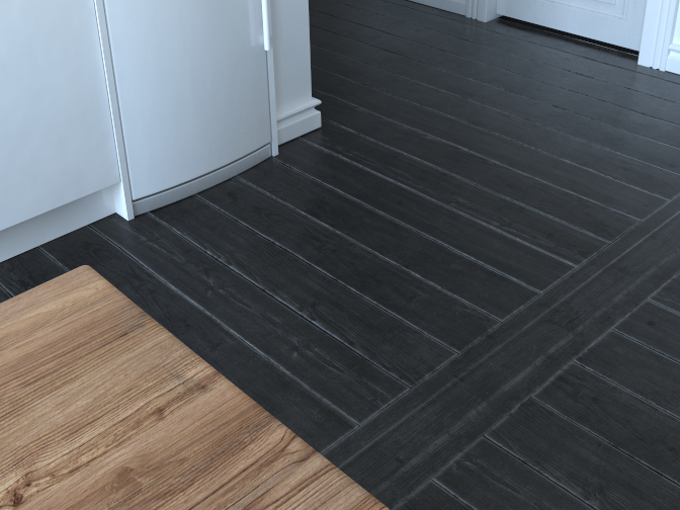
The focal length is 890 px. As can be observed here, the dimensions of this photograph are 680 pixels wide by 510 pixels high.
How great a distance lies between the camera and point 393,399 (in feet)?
6.97

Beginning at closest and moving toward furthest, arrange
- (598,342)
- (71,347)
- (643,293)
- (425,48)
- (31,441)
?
(31,441), (71,347), (598,342), (643,293), (425,48)

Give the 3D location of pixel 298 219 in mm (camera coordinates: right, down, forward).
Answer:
(-131, -113, 2782)

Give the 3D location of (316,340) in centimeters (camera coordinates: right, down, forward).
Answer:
(-6, 21, 230)

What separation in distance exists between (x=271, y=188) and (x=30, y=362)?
184 centimetres

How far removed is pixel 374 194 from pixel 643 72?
4.94ft

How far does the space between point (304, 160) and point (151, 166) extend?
1.93 ft

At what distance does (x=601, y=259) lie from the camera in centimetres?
258

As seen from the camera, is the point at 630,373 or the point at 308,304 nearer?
the point at 630,373

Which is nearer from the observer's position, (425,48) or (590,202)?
(590,202)

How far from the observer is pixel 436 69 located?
3.78 meters

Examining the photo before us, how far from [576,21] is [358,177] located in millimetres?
1621

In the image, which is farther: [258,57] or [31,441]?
[258,57]

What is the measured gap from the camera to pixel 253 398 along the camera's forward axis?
2.13 metres

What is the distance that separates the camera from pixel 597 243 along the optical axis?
265cm

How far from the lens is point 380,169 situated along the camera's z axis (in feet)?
9.97

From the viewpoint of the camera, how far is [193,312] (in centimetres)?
240

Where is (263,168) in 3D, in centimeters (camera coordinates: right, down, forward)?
(-26, -30, 306)

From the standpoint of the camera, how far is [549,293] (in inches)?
96.3

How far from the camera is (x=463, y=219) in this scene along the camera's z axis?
2.77 metres

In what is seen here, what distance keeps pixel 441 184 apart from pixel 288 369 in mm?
1009

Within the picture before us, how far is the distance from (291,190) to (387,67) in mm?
1119

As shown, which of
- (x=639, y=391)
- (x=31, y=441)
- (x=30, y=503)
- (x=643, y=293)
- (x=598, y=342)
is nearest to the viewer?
(x=30, y=503)
